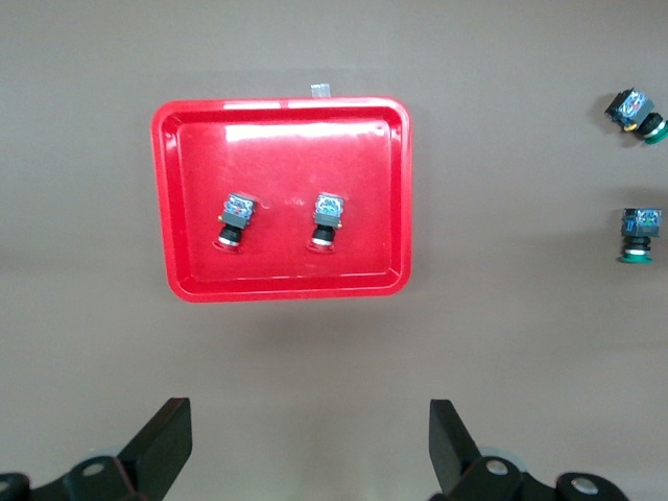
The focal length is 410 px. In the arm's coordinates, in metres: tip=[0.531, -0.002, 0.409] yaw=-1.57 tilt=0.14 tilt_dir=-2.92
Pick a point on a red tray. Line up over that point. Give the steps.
Red tray: pixel (282, 151)
Spot straight below the gripper: (320, 238)
Error right in the image ≈ -0.049 m
Error up in the image ≈ 0.113 m
Image right, in the arm's axes = (cos(yaw), sin(yaw)) = (cos(-1.57), sin(-1.57)) = (0.001, -1.000)
Image up, in the arm's axes = (-sin(yaw), cos(yaw)) = (1.000, 0.001)
Move = error right · image right + error up · image up = -0.049 · (0.001, -1.000) + 0.113 · (1.000, 0.001) = (0.113, 0.049) m
Target = tip + move = (0.531, -0.002) + (0.113, 0.049) = (0.644, 0.047) m
Length of the move = √(0.113² + 0.049²) = 0.123 m
Already lined up (within 0.02 m)? 0.123 ≥ 0.02, so no
